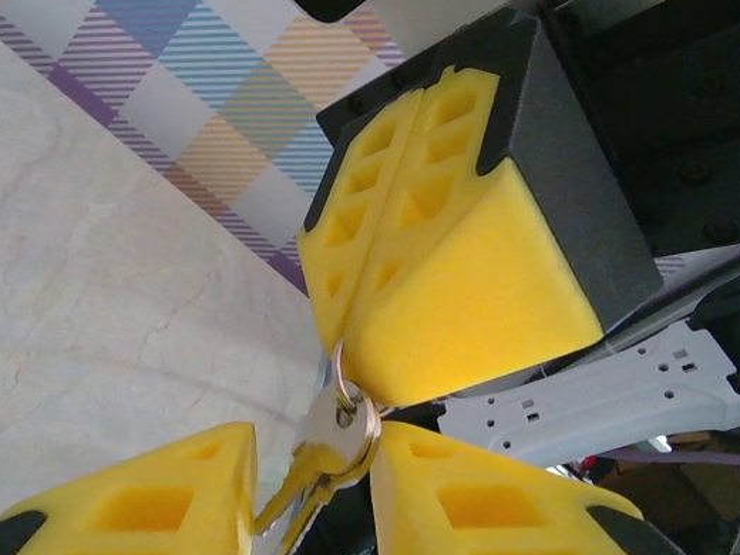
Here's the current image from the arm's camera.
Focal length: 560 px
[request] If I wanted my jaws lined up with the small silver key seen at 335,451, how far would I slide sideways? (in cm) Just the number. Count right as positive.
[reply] 0.3
